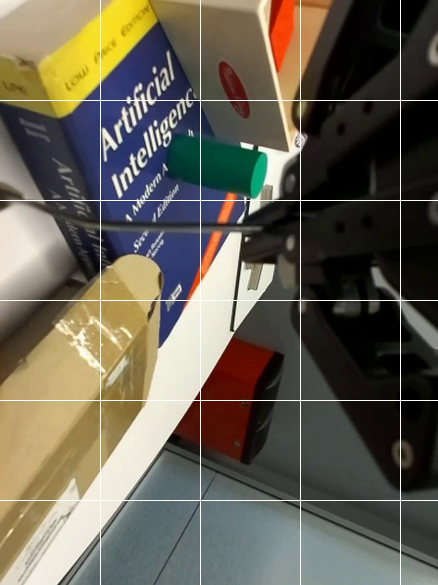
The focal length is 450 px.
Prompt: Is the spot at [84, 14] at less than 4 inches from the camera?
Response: nope

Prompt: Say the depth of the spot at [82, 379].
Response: 9.6 inches

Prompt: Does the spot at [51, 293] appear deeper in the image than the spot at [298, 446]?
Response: nope

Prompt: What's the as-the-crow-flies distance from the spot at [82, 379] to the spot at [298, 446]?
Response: 100.9 inches

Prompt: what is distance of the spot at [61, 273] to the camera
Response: 11.9 inches

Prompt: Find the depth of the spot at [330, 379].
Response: 4.2 inches

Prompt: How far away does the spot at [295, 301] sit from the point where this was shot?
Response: 4.8 inches

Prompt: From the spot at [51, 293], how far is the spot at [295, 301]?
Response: 8.6 inches

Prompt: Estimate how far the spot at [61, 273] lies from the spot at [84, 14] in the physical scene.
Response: 5.9 inches

